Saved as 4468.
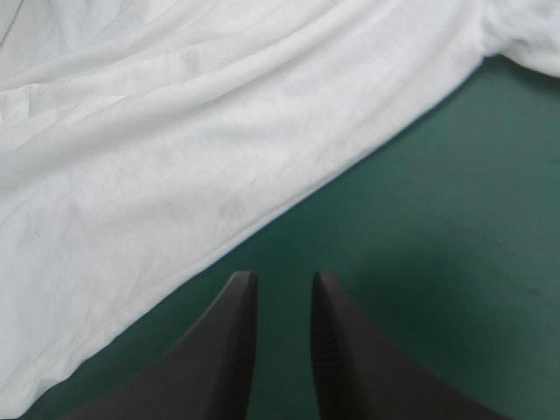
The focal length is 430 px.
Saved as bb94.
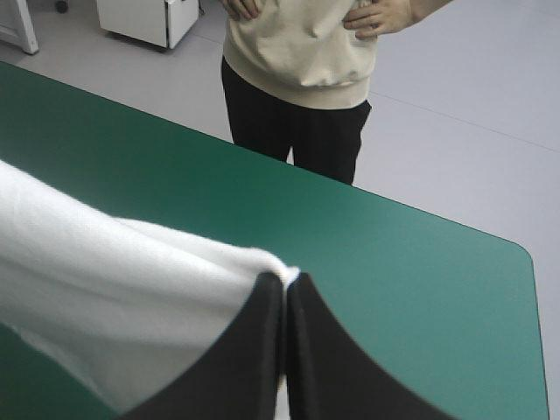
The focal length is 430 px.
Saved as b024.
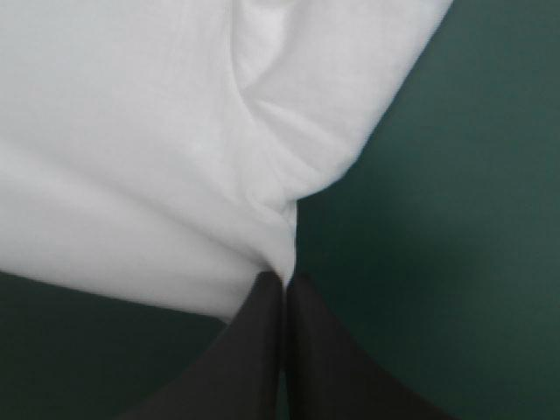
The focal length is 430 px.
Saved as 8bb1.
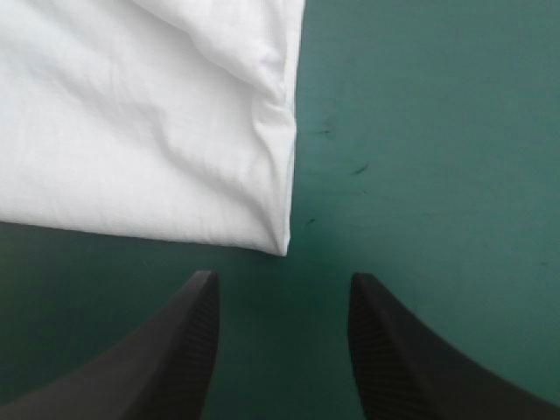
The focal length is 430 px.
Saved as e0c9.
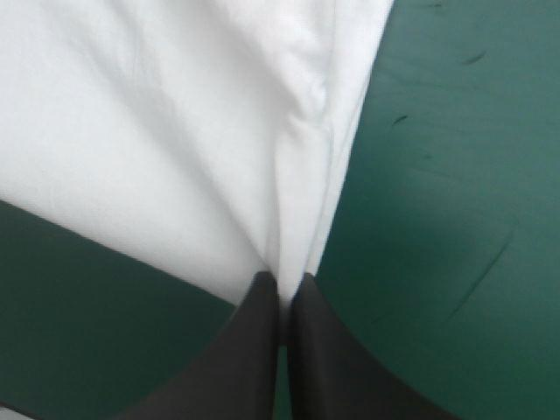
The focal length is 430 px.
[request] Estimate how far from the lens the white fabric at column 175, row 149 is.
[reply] 17.0 cm.
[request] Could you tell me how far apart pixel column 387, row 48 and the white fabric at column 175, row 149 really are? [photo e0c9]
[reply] 8.8 cm.
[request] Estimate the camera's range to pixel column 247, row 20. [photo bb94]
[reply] 82.6 cm.
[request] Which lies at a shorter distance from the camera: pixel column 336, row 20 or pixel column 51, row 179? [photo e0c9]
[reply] Pixel column 336, row 20.
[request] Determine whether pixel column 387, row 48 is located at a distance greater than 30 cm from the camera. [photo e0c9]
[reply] No.
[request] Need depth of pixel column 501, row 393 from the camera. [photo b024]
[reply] 16.2 cm.
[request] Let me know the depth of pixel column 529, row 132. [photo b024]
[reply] 15.5 cm.
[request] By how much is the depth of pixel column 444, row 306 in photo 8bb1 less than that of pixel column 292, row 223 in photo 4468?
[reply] 3.8 cm.
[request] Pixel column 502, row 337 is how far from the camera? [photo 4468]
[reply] 18.7 cm.
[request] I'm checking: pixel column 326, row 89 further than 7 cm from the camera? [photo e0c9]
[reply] Yes.
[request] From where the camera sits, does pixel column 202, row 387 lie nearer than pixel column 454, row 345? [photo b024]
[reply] Yes.
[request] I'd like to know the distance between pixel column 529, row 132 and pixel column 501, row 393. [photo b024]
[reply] 9.7 cm.
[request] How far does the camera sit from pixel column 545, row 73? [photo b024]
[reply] 15.3 cm.
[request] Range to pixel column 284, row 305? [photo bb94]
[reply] 10.1 cm.
